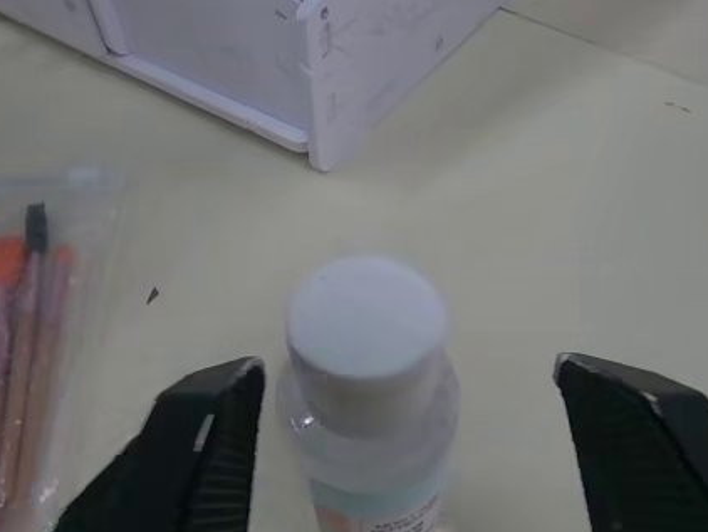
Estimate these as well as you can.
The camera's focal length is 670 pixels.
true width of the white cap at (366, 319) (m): 0.02
